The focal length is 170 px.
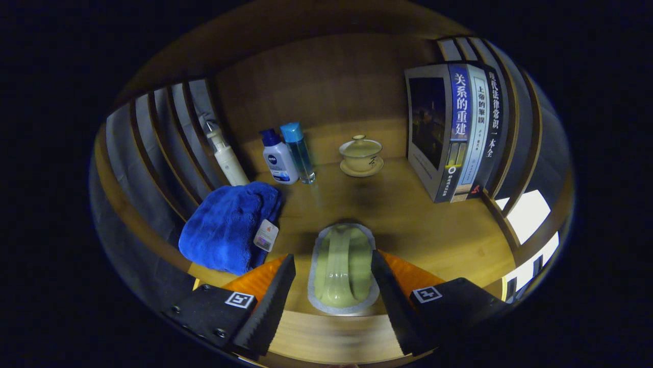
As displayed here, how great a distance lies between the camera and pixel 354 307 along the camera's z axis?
12.6cm

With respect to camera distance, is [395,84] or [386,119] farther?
[386,119]

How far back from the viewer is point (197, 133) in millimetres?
263

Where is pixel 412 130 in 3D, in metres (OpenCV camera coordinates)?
(0.177, -0.149, 0.311)

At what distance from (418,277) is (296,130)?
0.310 m

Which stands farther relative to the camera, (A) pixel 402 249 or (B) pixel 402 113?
(B) pixel 402 113

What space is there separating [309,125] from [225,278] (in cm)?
40.3

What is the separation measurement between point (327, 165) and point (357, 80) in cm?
25.6

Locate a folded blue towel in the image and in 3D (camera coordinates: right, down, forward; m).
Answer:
(226,227), at (-0.149, 0.060, 0.200)

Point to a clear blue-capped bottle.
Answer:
(300,153)

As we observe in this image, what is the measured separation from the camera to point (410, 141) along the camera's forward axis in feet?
1.122

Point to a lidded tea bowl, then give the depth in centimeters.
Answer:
(360,155), 31.2 centimeters

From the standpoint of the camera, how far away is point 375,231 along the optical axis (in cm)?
23.5

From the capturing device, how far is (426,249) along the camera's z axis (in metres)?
0.189

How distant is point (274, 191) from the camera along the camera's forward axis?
0.276 metres

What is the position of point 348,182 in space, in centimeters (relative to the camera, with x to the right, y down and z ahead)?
(3.7, -2.0, 35.5)

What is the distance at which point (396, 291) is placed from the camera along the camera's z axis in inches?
3.06

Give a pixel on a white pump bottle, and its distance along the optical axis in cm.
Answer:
[228, 159], 33.2 cm

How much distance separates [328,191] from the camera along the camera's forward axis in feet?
1.111

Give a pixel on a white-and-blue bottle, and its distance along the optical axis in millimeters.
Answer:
[277,159], 337 millimeters

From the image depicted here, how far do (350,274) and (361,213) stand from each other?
14.3 cm

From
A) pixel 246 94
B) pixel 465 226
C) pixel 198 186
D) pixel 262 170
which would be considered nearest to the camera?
pixel 465 226

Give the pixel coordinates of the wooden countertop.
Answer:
(433, 230)
